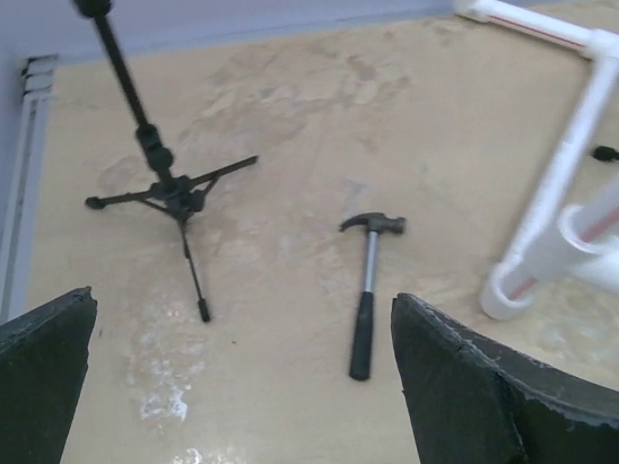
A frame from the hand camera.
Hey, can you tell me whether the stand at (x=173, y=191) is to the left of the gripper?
Yes.
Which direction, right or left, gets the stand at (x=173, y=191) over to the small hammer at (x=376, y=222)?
right
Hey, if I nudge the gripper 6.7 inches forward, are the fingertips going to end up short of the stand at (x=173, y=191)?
Yes.
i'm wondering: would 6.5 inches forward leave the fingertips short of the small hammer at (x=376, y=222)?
Yes.
